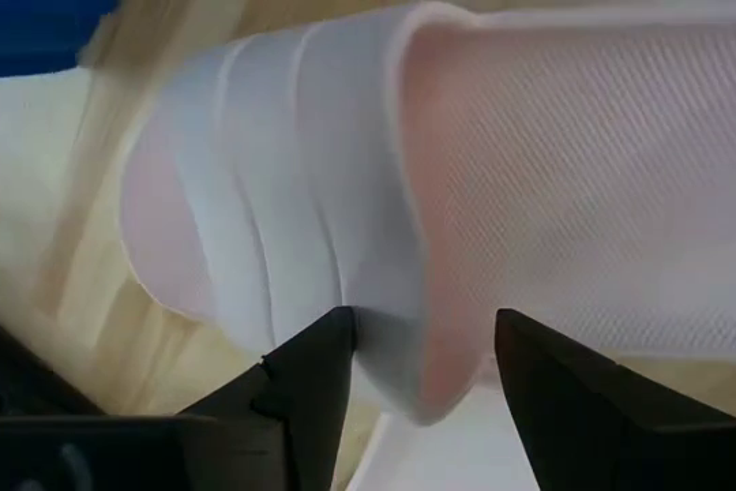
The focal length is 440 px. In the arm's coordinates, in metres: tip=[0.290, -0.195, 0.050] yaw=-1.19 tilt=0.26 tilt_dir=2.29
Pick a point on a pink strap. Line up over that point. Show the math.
Pink strap: pixel (599, 177)
Where the gripper would land: (425, 324)
Offset right in the picture ≈ 0.041 m
Offset up in the picture ≈ 0.031 m
Picture right, in the arm's axes = (cos(yaw), sin(yaw)) = (cos(-1.19), sin(-1.19)) = (0.372, -0.928)
Picture up, in the arm's axes = (-sin(yaw), cos(yaw)) = (0.928, 0.372)
Move = offset right × picture right + offset up × picture up = 0.041 × (0.372, -0.928) + 0.031 × (0.928, 0.372) = (0.044, -0.027) m
New position = tip + move = (0.290, -0.195) + (0.044, -0.027) = (0.334, -0.222) m
Distance to move = √(0.044² + (-0.027)²) = 0.052 m
Lined up to begin with (within 0.02 m)? 0.052 ≥ 0.02, so no
